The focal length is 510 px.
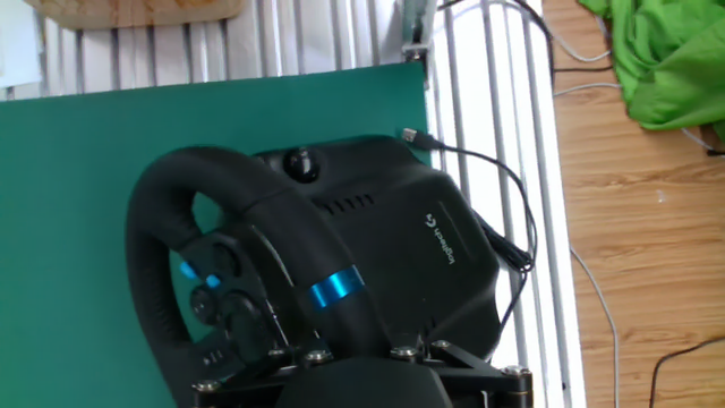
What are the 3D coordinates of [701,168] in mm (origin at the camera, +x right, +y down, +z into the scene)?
(887, -114, 1357)

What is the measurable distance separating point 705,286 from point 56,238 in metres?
1.457

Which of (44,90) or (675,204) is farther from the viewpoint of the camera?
(675,204)

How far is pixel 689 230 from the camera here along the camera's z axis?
1347 millimetres

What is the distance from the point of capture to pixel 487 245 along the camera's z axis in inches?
18.30

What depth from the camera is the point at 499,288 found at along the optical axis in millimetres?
513

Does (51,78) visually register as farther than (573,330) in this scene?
Yes

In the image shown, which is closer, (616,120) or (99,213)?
(99,213)

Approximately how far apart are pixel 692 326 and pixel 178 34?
1394 millimetres

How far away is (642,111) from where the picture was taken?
1340 mm

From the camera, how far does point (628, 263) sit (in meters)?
1.347

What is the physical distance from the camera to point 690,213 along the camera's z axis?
4.430 ft

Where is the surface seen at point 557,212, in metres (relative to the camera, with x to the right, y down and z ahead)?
(0.192, 0.001, 0.515)

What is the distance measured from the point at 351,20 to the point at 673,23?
116.4 centimetres

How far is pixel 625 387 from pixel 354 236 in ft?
4.073

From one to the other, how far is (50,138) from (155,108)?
0.117m

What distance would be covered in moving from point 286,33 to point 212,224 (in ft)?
0.709

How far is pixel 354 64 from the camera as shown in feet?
1.763

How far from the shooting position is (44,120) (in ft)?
1.772

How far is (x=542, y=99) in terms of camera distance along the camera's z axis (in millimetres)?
526

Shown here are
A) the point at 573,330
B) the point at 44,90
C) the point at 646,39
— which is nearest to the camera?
the point at 573,330

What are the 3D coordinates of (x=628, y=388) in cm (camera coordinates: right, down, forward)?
(67.5, 45.6, 132.5)

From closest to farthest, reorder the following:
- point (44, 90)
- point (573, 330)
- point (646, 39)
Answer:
point (573, 330) → point (44, 90) → point (646, 39)
